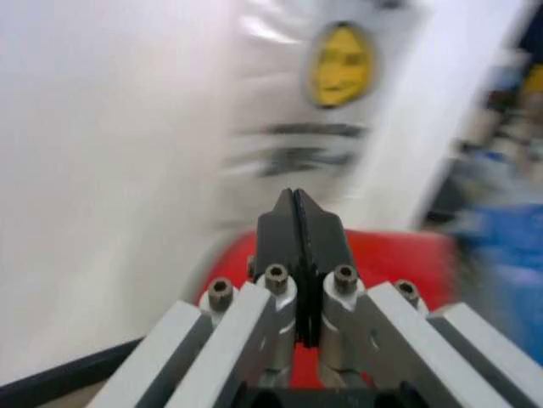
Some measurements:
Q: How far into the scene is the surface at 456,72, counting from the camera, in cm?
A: 51 cm
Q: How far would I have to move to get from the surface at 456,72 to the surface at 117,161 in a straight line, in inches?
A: 23 in
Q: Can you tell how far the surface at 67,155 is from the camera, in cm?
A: 27 cm
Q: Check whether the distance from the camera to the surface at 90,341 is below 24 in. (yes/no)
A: yes
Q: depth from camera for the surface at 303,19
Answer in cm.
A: 30 cm
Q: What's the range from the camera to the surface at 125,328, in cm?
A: 41 cm
